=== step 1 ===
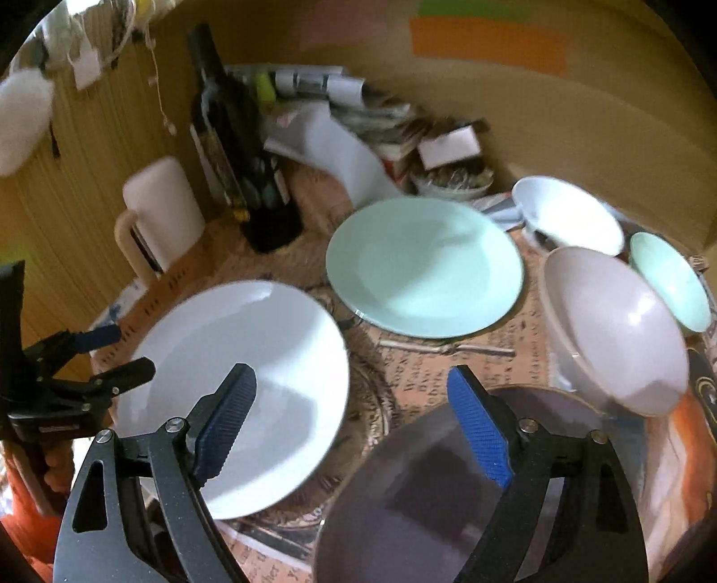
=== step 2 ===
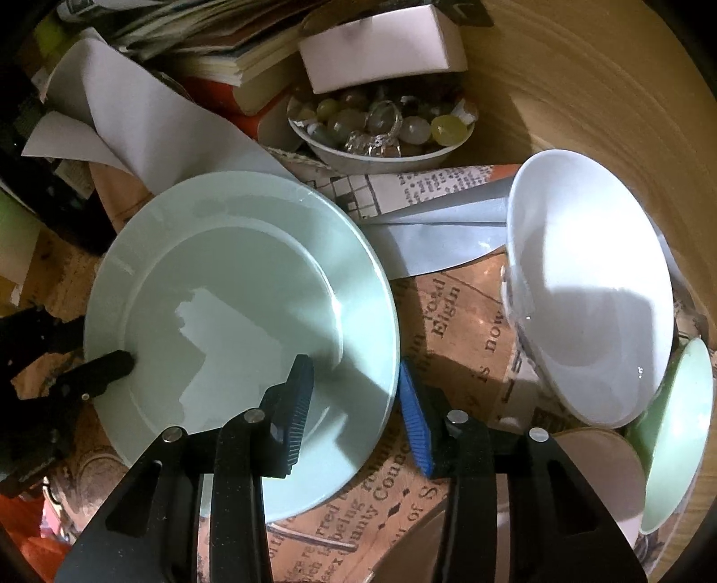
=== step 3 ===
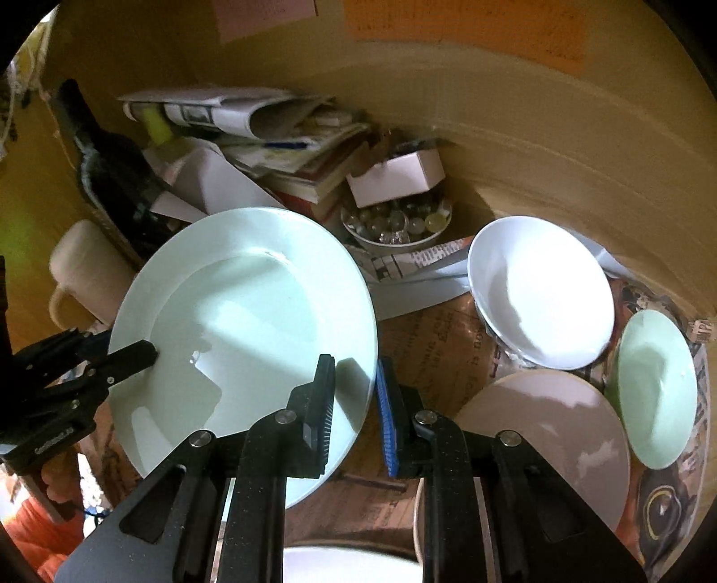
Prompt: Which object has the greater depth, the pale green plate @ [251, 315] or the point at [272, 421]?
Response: The pale green plate @ [251, 315]

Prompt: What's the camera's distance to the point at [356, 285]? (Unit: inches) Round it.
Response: Approximately 5 inches

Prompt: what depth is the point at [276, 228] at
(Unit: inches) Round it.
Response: Approximately 6 inches

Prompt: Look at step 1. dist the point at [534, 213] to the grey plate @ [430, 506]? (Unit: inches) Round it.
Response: Approximately 13 inches

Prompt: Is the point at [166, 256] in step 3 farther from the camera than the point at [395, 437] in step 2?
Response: Yes

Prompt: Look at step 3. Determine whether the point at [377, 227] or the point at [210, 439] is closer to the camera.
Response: The point at [210, 439]

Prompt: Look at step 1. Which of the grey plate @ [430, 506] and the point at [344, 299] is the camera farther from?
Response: The point at [344, 299]

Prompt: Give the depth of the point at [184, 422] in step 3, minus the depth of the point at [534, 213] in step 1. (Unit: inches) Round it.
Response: -6 inches

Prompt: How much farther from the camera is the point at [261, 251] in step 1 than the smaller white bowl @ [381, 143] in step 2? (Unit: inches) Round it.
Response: 8 inches

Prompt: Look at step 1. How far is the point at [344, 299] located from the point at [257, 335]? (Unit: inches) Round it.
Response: Approximately 3 inches

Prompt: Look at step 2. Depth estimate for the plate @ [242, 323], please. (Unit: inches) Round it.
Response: Approximately 5 inches

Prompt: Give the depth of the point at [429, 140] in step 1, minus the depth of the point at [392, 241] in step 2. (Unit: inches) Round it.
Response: 6 inches

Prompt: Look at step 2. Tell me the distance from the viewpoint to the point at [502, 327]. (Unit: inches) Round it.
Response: Approximately 5 inches

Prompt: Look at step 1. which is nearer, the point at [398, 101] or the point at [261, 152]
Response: The point at [261, 152]

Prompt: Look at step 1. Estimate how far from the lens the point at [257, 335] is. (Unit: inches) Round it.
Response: Approximately 8 inches

